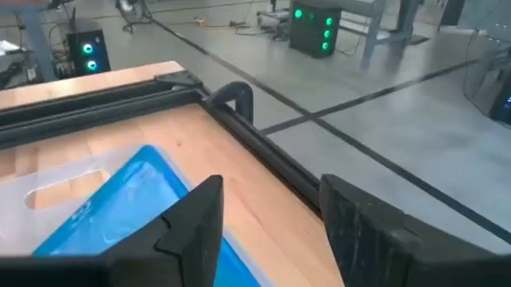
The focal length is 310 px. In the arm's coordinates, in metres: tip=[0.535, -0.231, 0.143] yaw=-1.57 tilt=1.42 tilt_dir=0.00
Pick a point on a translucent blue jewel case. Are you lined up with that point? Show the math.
Translucent blue jewel case: pixel (131, 220)
Going straight down, the gripper lands: below the image
Gap right in the image ~ -0.081 m
Gap up in the image ~ 0.057 m
Image right, in the arm's axes = (cos(yaw), sin(yaw)) = (cos(-1.57), sin(-1.57)) = (0.001, -1.000)
Image up, in the arm's axes = (-sin(yaw), cos(yaw)) = (1.000, 0.001)
Move = gap right * image right + gap up * image up = -0.081 * (0.001, -1.000) + 0.057 * (1.000, 0.001) = (0.057, 0.081) m
New position = tip + move = (0.535, -0.231) + (0.057, 0.081) = (0.592, -0.150) m
Distance to move = sqrt(0.057**2 + 0.081**2) = 0.099 m
Lined up (within 0.02 m)? 0.099 >= 0.02, so no
